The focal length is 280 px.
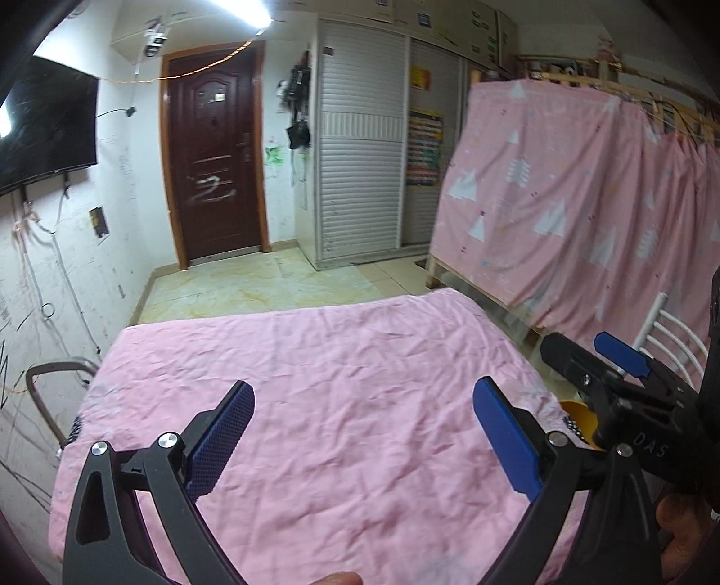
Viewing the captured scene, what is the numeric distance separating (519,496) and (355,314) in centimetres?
30.6

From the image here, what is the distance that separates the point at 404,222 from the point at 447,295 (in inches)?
80.92

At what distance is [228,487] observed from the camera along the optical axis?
0.570 ft

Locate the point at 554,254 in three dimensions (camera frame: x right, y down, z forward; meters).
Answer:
(0.940, -0.257, 1.091)

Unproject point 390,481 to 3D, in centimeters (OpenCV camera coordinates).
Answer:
(2.3, 14.2, 19.2)

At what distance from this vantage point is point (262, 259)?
236.4 centimetres

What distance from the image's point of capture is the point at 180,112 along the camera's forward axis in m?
1.505

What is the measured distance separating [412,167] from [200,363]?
226.7cm

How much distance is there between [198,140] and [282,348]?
94.94 inches

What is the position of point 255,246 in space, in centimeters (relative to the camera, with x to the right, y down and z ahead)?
(-101.9, -57.6, 248.1)

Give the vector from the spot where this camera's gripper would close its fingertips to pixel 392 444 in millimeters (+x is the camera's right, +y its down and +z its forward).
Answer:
(27, 88, 93)

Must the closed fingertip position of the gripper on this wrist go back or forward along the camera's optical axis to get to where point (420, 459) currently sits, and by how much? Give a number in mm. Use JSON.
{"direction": "forward", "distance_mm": 79}

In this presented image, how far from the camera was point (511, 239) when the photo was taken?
1308 mm

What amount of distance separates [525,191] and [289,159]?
191.8 cm

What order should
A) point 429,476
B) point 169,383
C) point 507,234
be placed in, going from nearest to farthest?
point 429,476 < point 169,383 < point 507,234

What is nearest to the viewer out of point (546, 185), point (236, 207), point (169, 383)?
point (169, 383)

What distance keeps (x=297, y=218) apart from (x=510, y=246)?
1.789m

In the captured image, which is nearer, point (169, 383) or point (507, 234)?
point (169, 383)

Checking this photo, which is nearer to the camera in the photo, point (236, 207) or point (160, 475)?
point (160, 475)

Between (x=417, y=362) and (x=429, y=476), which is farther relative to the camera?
(x=417, y=362)

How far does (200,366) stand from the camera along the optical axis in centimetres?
28.9

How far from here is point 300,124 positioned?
1559 mm

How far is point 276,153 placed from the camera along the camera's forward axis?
206.8cm

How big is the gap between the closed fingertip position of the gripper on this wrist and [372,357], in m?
0.192

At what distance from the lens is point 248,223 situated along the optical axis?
233.5cm

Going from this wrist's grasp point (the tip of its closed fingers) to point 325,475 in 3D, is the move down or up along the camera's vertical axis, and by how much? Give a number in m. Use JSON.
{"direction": "down", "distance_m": 0.105}

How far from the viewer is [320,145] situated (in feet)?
5.459
